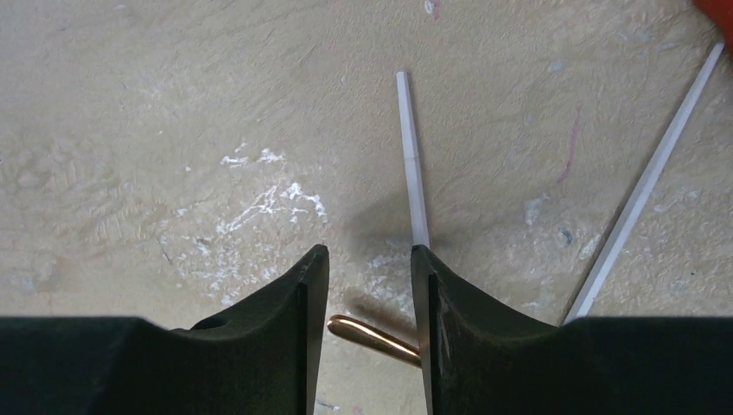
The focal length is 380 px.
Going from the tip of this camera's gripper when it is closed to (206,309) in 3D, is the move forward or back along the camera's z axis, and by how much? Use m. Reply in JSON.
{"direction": "forward", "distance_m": 0.041}

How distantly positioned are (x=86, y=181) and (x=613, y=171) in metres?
0.23

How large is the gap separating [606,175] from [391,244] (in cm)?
8.6

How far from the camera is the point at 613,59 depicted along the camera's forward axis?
0.411 ft

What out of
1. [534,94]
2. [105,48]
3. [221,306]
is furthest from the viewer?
[221,306]

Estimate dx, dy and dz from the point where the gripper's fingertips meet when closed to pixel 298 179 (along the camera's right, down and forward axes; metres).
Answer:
(-0.030, -0.030, 0.010)

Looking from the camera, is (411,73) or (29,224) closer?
(411,73)

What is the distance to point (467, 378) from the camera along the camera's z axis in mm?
61

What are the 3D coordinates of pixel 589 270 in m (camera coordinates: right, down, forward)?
(0.086, 0.022, 0.148)

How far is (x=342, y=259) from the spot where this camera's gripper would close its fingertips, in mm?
22

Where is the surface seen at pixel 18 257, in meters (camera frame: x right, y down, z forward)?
(-0.195, 0.024, 0.204)

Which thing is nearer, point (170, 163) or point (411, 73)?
point (411, 73)

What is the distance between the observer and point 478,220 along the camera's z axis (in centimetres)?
15.1

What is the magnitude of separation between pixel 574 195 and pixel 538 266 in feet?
0.10

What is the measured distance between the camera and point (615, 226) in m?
0.14

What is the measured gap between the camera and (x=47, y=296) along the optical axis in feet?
0.69

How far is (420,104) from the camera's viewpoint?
0.14m

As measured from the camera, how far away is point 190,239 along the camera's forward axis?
17.9cm

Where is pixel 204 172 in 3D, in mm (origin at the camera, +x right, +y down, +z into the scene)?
(-75, -18, 167)

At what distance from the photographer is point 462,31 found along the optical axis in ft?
0.43

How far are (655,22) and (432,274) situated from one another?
0.11m

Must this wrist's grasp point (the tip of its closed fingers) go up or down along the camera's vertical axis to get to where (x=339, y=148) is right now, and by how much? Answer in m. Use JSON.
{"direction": "up", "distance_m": 0.042}

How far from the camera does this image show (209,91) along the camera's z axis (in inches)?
6.10

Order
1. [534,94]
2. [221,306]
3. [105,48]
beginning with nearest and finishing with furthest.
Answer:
[534,94] → [105,48] → [221,306]

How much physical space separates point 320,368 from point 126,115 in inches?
5.88

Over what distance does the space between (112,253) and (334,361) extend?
4.96 inches
